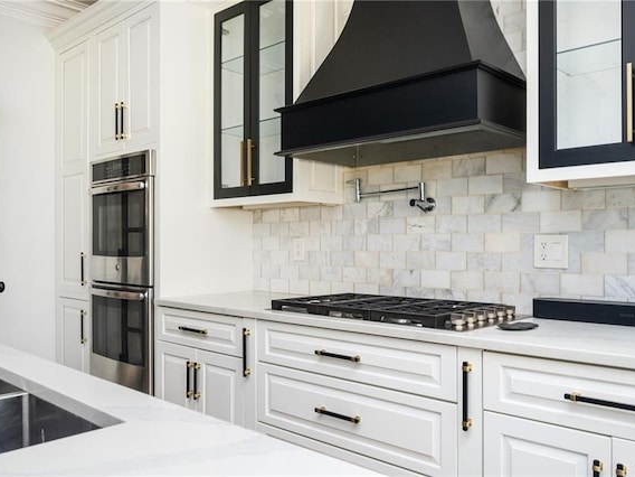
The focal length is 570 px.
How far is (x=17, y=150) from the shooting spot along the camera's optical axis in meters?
3.79

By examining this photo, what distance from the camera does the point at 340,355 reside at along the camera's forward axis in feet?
6.81

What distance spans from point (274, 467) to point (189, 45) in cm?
286

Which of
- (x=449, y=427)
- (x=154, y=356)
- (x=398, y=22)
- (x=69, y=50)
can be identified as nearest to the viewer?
(x=449, y=427)

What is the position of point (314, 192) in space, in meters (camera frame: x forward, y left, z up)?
(2.83, 0.01, 0.23)

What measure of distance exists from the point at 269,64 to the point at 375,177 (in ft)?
2.60

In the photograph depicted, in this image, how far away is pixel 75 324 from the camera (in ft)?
12.1

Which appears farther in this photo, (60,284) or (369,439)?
(60,284)

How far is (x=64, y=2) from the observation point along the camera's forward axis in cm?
375

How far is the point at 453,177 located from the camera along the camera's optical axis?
2534 mm

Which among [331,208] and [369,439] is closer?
[369,439]

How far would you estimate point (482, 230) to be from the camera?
243 centimetres

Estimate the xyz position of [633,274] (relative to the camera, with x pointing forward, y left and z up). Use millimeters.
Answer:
(2012, -1121, -129)

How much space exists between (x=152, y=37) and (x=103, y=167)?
84cm

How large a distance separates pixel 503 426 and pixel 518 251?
0.86 metres

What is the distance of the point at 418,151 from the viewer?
8.16ft

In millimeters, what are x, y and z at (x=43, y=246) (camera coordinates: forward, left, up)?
(3871, 1843, -56)

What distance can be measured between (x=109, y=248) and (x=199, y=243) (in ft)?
1.94

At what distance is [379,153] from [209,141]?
1.14 m

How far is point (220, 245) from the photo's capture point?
332cm

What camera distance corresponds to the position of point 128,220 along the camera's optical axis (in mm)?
3224

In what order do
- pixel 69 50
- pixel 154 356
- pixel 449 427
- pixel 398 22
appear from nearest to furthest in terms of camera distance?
pixel 449 427 → pixel 398 22 → pixel 154 356 → pixel 69 50

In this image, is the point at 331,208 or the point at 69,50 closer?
the point at 331,208
